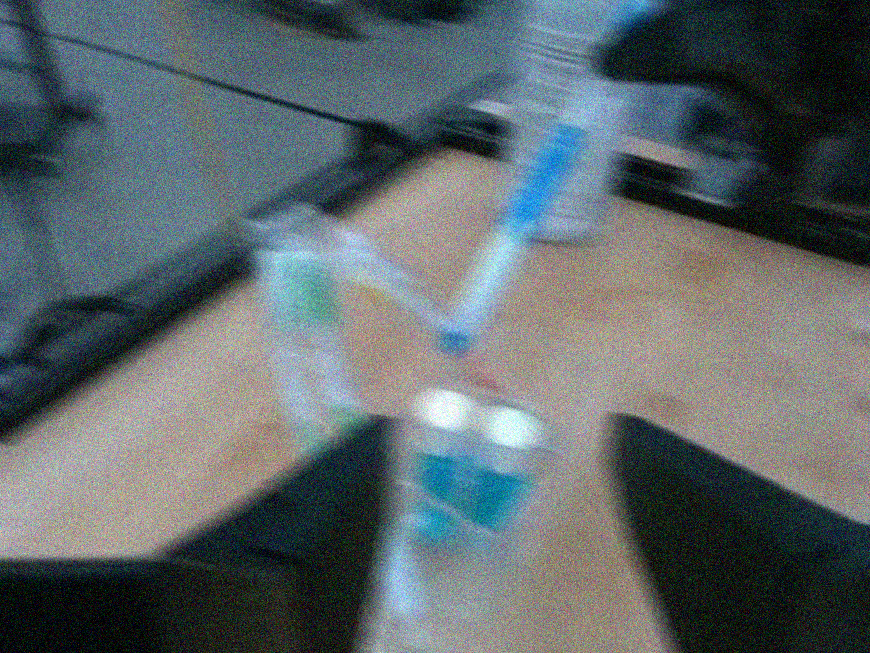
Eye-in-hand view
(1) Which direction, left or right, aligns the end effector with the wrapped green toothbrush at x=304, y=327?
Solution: left
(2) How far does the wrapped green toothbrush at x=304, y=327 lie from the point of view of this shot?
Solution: about 208 millimeters
